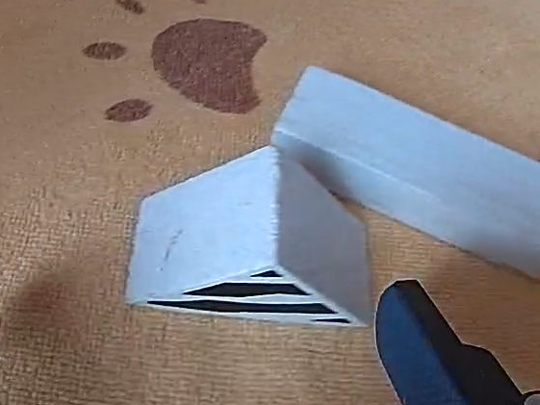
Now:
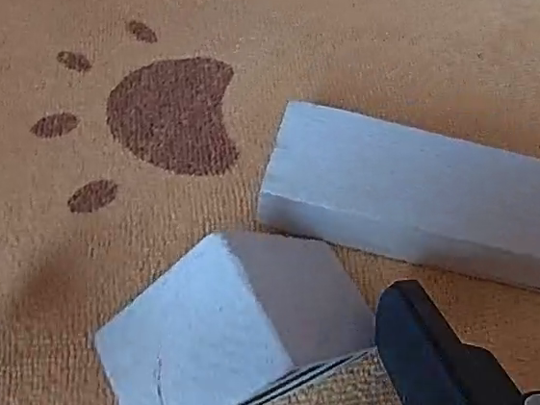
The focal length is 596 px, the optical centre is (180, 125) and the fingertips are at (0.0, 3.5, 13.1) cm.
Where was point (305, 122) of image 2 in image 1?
[320, 84]
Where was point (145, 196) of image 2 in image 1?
[174, 119]
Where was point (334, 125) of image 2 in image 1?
[344, 91]
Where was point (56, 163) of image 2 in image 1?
[100, 79]
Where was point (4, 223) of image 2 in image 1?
[45, 117]
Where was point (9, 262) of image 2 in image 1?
[44, 146]
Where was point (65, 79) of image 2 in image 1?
[120, 17]
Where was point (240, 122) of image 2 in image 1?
[264, 78]
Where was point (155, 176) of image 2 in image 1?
[185, 105]
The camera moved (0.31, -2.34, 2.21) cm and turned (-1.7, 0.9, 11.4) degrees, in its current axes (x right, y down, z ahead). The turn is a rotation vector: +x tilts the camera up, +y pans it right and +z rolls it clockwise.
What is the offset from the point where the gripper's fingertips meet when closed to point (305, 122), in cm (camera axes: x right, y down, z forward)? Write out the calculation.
Same point in image 1: (320, 84)
Lens distortion: small
With the camera's turn undone = (320, 84) rotated by (1.7, -0.9, -11.4) degrees = (298, 41)
Parallax in y = 41 - 122 = -81 px
Pixels from centre = 41 - 125 = -84 px
Depth = (focal length * move down - pixels from centre * move ahead) / parallax = (596 * (-2.34) - (-84) * 2.21) / (-81) = (-1394.64 - (-185.64)) / (-81) = -1209 / (-81) = 14.9 cm
Right of the camera = (x - centre x) * depth / focal length = (305 - 180) * 14.9 / 596 = 3.1 cm
Down from the camera = (y - centre y) * depth / focal length = (122 - 125) * 14.9 / 596 = -0.1 cm
From the fingertips = (right, down, depth) - fingertips = (3.1, -0.1, 14.9) - (0.0, 3.5, 13.1) = (3.1, -3.6, 1.8) cm
Would the fingertips close on that exact spot? no
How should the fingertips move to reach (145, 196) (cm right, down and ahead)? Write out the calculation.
Same point in image 1: (174, 119)
Lens distortion: small
With the camera's turn undone = (174, 119) rotated by (1.7, -0.9, -11.4) degrees = (162, 104)
Parallax in y = 104 - 196 = -92 px
Pixels from centre = 104 - 125 = -21 px
Depth = (focal length * move down - pixels from centre * move ahead) / parallax = (596 * (-2.34) - (-21) * 2.21) / (-92) = (-1394.64 - (-46.41)) / (-92) = -1348.23 / (-92) = 14.7 cm
Right of the camera = (x - centre x) * depth / focal length = (145 - 180) * 14.7 / 596 = -0.9 cm
Down from the camera = (y - centre y) * depth / focal length = (196 - 125) * 14.7 / 596 = 1.8 cm
From the fingertips = (right, down, depth) - fingertips = (-0.9, 1.8, 14.7) - (0.0, 3.5, 13.1) = (-0.9, -1.7, 1.6) cm
Would the fingertips close on that exact spot? no
